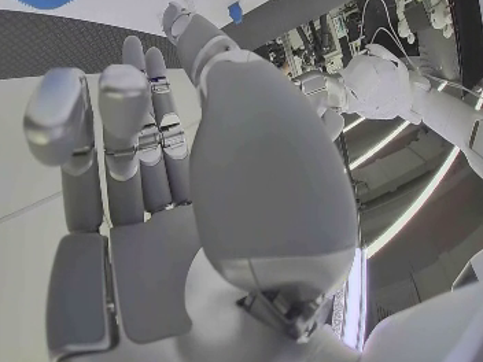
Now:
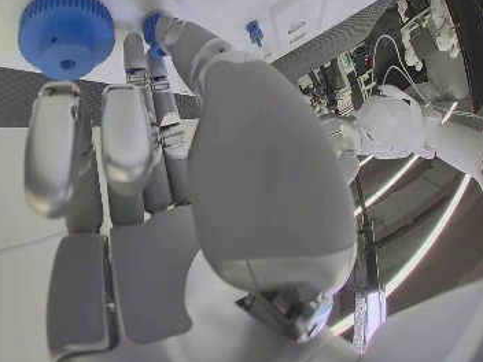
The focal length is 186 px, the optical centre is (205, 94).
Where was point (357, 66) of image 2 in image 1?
[350, 32]
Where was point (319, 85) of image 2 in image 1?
[308, 43]
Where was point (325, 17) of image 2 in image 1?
out of view
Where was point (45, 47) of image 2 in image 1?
out of view
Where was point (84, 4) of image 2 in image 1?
out of view
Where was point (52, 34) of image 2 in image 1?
out of view
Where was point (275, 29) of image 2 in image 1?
out of view
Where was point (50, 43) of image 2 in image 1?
out of view
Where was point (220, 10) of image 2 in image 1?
out of view
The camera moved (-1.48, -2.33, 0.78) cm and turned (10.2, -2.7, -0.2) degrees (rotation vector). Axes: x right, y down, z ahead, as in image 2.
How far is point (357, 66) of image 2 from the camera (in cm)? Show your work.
In image 1: (350, 32)
Lens distortion: too large to triangulate
Estimated depth ≈ 296.1 cm
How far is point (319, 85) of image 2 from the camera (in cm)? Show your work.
In image 1: (308, 43)
Lens distortion: too large to triangulate
Estimated depth ≈ 76.9 cm
